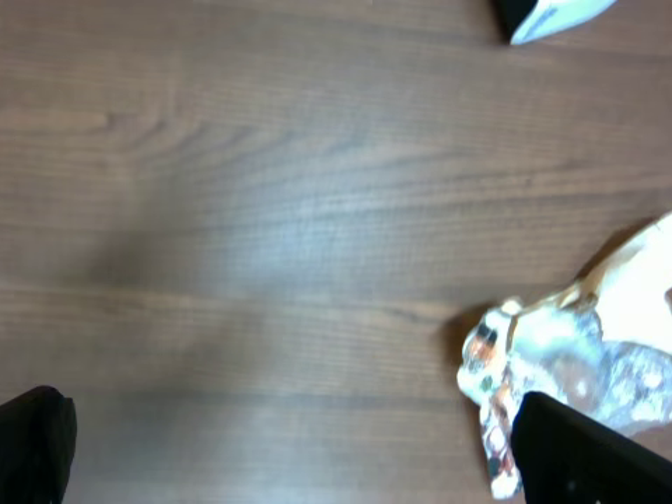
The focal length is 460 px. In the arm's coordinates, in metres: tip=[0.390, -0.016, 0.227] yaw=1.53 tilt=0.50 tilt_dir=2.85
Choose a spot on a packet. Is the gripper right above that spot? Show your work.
Packet: at (616, 345)
Where the gripper would land: (237, 308)
Gap right in the image: about 0.280 m
Gap up in the image: about -0.025 m
Image right, in the arm's axes = (cos(yaw), sin(yaw)) = (cos(1.53), sin(1.53)) = (0.041, 0.999)
Image up, in the arm's axes = (-sin(yaw), cos(yaw)) = (-0.999, 0.041)
Move = gap right * image right + gap up * image up = 0.280 * (0.041, 0.999) + (-0.025) * (-0.999, 0.041) = (0.036, 0.279) m
Target = tip + move = (0.390, -0.016) + (0.036, 0.279) = (0.426, 0.263) m
Length of the move = sqrt(0.036^2 + 0.279^2) = 0.281 m
Lined up (within 0.02 m)? 0.281 >= 0.02, so no
